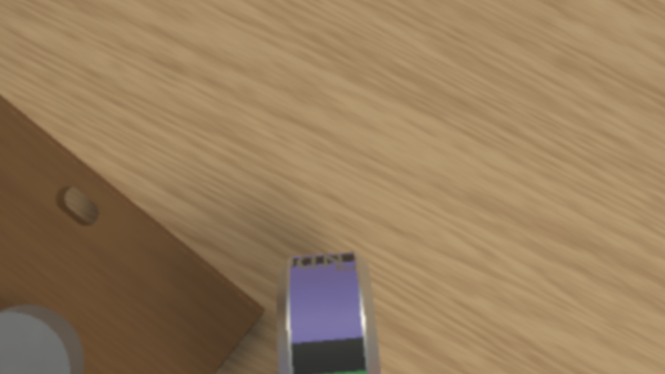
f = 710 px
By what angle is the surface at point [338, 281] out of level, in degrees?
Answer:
Approximately 56°.
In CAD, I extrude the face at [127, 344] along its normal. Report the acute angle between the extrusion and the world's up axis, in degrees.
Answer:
Approximately 0°.
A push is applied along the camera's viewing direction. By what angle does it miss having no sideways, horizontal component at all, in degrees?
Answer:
Approximately 1°.
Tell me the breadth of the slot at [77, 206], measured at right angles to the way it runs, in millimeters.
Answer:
Approximately 12 millimetres.
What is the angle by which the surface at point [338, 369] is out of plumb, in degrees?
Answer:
Approximately 79°.
